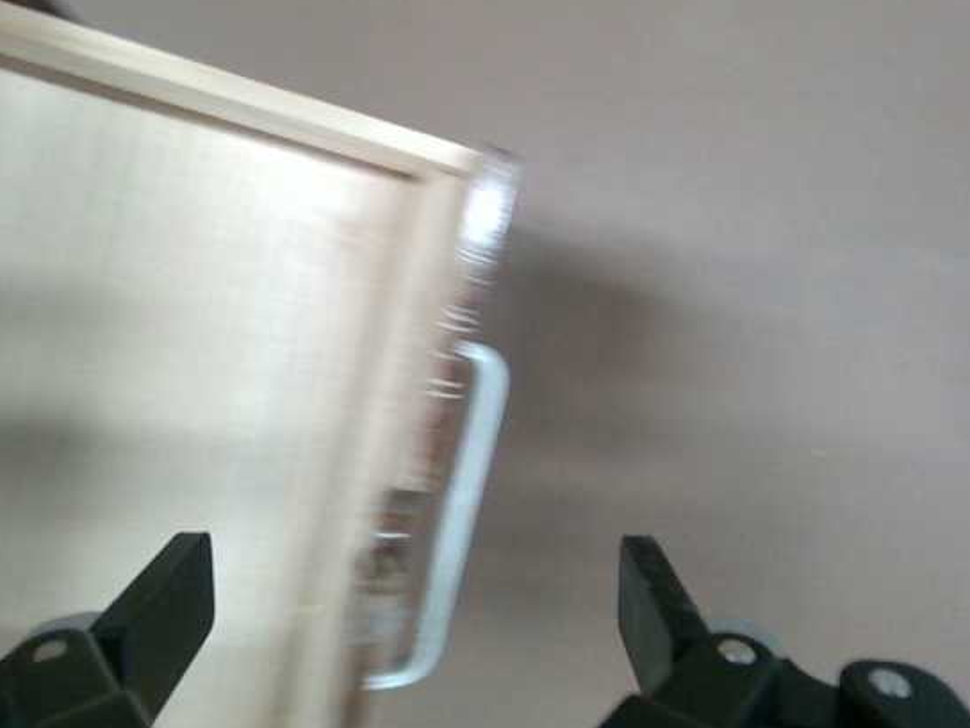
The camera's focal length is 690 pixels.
left or right from the jaws to the handle: Right
fingers to the handle forward along the tool axis: 11.7 inches
